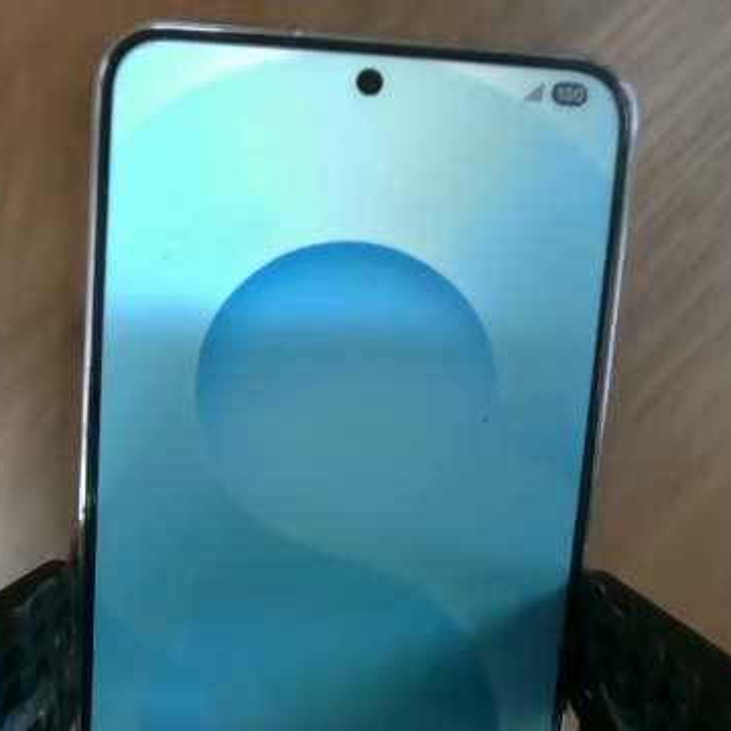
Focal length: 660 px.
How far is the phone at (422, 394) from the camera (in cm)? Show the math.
Actual size: about 6.8 cm
Edges: (88, 374), (604, 405)
Size in pixels = sqrt((604 - 88)^2 + (405 - 374)^2) = 517 px
Distance from the camera = focal length * actual size / size in pixels = 660 * 6.8 / 517 = 8.7 cm
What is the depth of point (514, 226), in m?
0.082
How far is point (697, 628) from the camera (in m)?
0.113
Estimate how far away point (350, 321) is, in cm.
8.3
